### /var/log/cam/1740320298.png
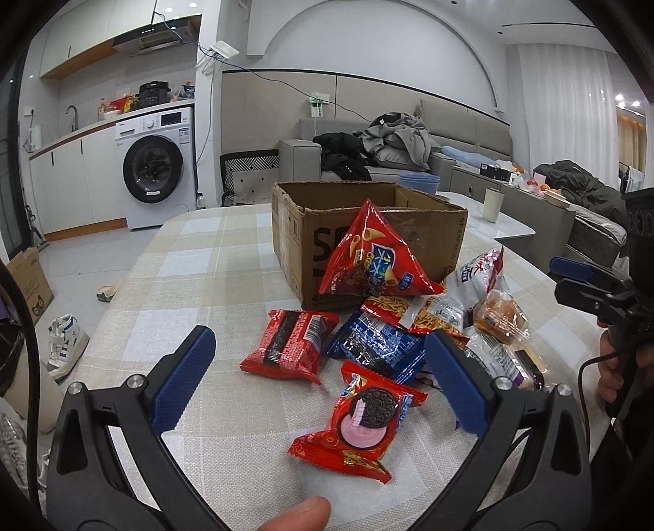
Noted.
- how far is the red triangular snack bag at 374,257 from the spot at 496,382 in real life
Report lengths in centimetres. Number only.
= 18.4
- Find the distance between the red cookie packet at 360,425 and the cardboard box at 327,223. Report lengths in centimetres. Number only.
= 20.0
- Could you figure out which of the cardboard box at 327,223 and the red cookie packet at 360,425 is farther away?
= cardboard box
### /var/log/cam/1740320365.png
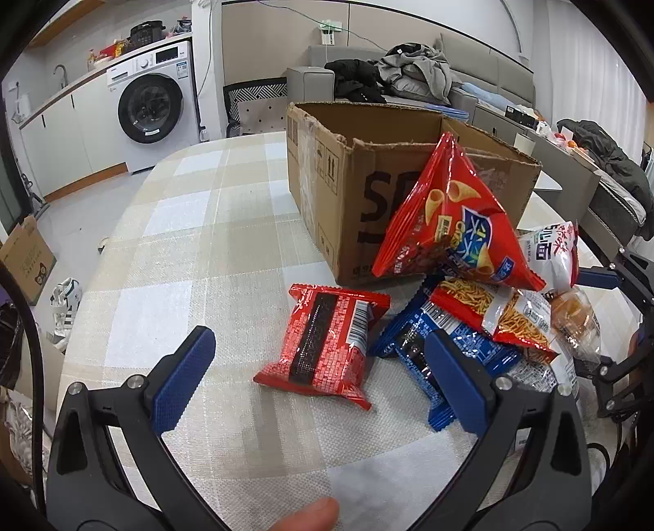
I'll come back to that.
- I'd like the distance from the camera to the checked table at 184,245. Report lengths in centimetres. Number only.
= 28.6
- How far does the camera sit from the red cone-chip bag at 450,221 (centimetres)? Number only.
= 13.6
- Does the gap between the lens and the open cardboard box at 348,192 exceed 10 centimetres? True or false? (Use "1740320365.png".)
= True
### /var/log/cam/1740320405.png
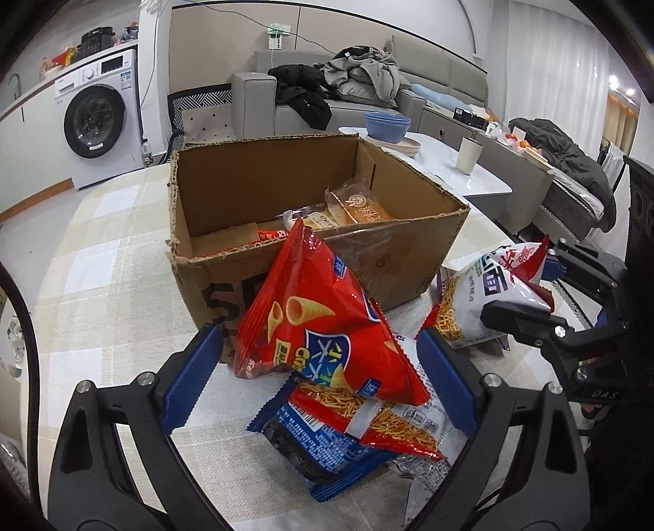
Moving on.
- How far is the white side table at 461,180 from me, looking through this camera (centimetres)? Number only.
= 95.9
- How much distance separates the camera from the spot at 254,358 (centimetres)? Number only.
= 13.7
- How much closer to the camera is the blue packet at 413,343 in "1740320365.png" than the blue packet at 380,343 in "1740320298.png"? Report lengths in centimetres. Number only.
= 6.9
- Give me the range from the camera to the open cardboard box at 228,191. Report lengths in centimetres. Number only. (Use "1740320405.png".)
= 30.2
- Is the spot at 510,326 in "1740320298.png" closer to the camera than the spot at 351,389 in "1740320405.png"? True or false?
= False
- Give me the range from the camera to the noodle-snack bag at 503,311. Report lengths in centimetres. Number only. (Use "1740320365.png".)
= 14.5
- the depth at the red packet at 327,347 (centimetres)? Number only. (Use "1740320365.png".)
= 16.8
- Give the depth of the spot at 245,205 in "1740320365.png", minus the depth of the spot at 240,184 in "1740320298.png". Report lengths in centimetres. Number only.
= -248.6
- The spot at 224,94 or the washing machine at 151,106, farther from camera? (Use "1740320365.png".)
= spot at 224,94
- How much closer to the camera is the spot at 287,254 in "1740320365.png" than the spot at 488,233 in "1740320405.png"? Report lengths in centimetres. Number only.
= 17.7
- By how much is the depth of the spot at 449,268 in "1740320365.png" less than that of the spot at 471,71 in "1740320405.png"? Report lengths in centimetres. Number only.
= 274.3
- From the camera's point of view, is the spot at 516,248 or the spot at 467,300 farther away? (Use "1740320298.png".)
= spot at 516,248
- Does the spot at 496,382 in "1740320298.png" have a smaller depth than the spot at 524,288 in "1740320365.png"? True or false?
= True
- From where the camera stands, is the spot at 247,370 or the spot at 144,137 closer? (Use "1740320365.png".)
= spot at 247,370
